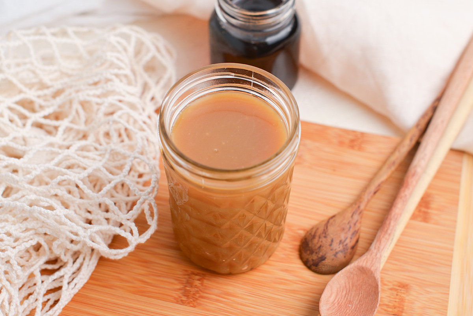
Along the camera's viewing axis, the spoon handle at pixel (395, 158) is 421 millimetres out.
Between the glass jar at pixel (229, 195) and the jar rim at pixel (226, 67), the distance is 69 millimetres.
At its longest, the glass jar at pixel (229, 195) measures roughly 105 millimetres.
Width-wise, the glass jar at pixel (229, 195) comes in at 63 millimetres.
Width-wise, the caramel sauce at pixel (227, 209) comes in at 61 millimetres.
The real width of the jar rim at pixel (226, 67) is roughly 67 millimetres.
